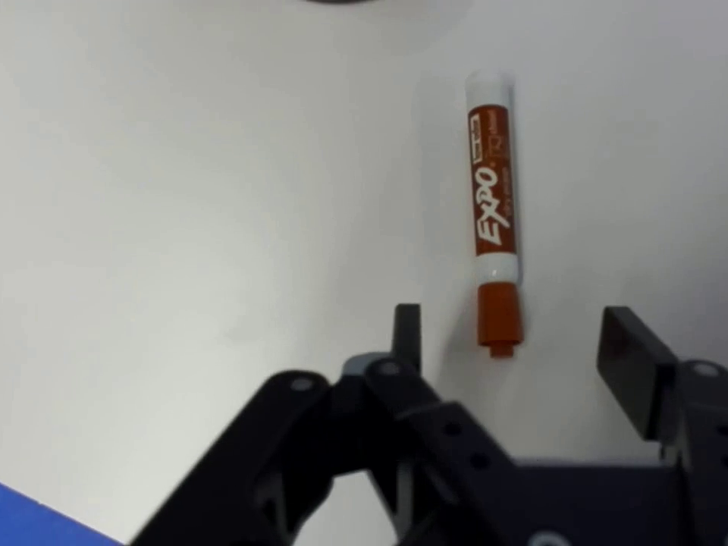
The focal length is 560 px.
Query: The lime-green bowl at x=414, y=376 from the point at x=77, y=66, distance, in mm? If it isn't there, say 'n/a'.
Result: n/a
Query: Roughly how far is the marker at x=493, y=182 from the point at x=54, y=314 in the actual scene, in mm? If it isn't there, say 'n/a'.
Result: 184 mm
